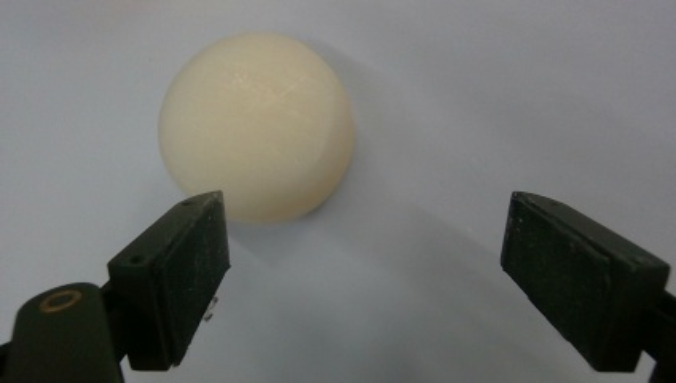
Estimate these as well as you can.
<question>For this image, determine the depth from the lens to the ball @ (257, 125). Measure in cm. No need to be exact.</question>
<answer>11 centimeters</answer>
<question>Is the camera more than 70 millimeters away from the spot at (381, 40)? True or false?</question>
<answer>true</answer>
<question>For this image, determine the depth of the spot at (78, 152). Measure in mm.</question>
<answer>156 millimeters</answer>
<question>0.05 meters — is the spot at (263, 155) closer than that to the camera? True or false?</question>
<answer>false</answer>
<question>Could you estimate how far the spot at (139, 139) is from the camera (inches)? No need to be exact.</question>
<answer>6 inches</answer>
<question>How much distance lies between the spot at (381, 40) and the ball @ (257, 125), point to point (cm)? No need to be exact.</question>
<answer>7 centimeters</answer>
